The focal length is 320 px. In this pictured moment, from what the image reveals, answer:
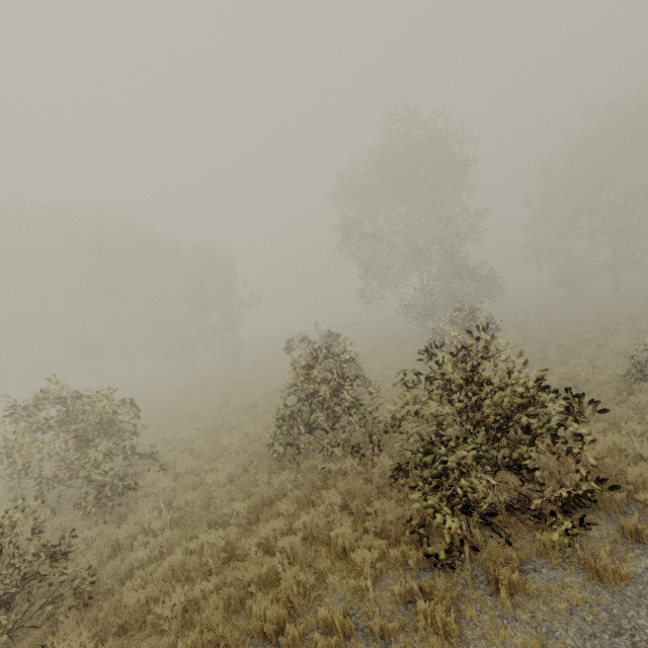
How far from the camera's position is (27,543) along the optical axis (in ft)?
16.9

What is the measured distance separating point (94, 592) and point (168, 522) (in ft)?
5.81

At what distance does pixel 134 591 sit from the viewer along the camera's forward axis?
18.2 ft

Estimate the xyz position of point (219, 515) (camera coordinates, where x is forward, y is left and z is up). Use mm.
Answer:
(7633, 2469, -4520)

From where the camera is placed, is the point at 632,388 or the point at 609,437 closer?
the point at 609,437

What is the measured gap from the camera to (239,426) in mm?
13852

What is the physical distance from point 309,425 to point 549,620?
644 cm

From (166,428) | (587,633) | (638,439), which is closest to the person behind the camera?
(587,633)

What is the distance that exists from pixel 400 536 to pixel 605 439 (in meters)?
5.22

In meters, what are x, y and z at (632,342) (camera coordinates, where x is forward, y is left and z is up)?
(15.77, -15.00, -0.91)

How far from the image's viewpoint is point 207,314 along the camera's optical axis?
1174 inches

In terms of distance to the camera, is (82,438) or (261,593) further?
(82,438)

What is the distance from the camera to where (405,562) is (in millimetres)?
5594

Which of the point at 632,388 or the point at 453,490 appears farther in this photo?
the point at 632,388

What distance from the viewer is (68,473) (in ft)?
26.1

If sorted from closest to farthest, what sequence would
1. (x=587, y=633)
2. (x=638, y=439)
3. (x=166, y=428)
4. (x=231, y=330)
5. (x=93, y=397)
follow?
(x=587, y=633) < (x=638, y=439) < (x=93, y=397) < (x=166, y=428) < (x=231, y=330)

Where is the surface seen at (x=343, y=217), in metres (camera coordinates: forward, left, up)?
(30.00, -1.83, 9.89)

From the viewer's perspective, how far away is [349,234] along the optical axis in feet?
82.2

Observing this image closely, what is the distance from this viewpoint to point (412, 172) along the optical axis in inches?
914

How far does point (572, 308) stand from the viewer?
2805 cm
